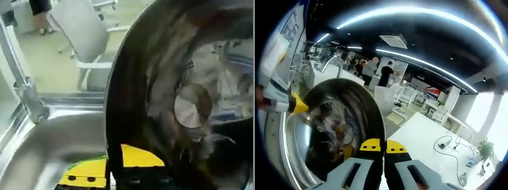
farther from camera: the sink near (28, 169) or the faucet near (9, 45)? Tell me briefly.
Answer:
The sink.
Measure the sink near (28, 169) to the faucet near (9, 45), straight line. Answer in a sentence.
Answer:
My estimate is 279 millimeters.
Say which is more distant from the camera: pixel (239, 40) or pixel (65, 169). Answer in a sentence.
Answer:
Pixel (65, 169) sits farther back.
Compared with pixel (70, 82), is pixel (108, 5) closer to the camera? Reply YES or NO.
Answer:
NO
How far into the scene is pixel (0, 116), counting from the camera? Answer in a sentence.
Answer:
That's 1366 millimeters.
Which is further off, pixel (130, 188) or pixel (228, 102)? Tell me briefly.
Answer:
Probably pixel (228, 102).
